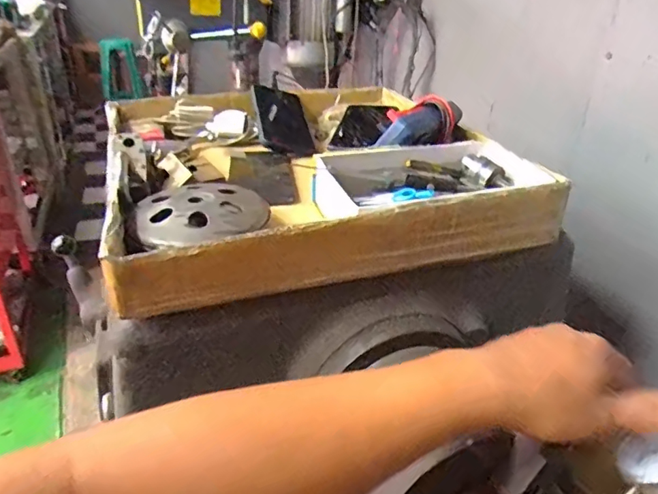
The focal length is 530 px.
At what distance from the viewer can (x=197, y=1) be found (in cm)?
116.9

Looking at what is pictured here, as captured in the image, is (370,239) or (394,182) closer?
(370,239)

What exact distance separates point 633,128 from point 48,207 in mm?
2522

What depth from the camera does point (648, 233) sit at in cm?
72.2

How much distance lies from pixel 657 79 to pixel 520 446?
575 millimetres

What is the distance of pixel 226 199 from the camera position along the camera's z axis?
1.625 feet

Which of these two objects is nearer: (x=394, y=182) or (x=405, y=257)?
(x=405, y=257)

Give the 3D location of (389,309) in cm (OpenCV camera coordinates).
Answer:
(5.8, 6.0, 50.5)

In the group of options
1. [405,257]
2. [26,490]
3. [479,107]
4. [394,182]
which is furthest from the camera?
[479,107]

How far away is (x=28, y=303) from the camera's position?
2.261 meters

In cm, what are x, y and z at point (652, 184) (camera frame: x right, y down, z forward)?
(44.8, -8.7, 71.7)

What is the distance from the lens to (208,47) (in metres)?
2.094

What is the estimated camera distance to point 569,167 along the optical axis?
2.715ft

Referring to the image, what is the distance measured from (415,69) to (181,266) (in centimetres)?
91.8

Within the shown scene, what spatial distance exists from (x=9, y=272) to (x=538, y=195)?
2.413 metres

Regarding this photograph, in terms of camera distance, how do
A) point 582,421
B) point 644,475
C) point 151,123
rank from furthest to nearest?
point 151,123, point 644,475, point 582,421

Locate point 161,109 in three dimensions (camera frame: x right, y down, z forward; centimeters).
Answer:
(-24.5, -20.1, 77.8)

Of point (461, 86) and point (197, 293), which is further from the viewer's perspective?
point (461, 86)

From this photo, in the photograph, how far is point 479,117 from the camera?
102.6 cm

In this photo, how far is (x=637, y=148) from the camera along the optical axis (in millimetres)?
729

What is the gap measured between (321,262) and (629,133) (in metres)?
0.553

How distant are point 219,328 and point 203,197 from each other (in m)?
0.125

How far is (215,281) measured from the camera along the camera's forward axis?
42.3 centimetres
